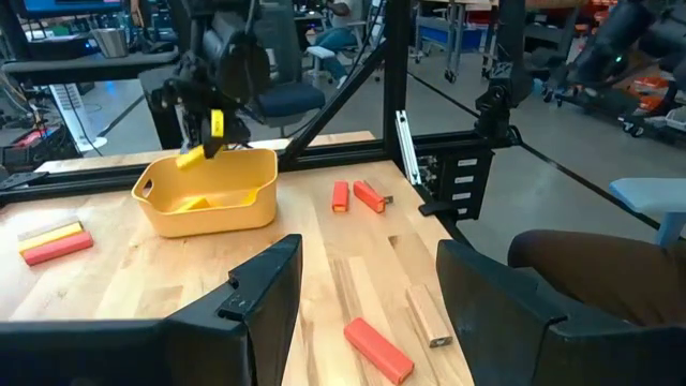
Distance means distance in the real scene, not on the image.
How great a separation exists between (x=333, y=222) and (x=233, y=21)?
1.011ft

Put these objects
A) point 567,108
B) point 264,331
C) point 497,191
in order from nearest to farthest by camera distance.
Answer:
point 264,331 → point 497,191 → point 567,108

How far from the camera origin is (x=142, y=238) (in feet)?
1.719

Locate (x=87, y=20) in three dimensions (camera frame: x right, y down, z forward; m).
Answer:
(-0.842, -0.572, 1.119)

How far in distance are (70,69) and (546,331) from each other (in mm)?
1347

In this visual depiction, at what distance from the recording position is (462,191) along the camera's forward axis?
2.648 feet

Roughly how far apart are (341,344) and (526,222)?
1895 mm

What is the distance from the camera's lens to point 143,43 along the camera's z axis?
1.127 meters

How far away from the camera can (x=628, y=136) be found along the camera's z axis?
2885 mm

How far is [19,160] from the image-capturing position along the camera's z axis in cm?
196.7

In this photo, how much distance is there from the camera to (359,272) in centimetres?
45.1

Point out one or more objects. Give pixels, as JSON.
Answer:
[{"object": "bin", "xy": [214, 204]}]

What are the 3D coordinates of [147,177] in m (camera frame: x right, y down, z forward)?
(-0.309, -0.030, 0.537)

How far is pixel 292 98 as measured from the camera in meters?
2.080

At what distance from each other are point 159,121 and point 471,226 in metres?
1.587

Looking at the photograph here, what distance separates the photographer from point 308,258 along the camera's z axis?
0.478 metres

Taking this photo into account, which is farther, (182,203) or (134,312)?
(182,203)

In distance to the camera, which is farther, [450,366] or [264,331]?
[450,366]
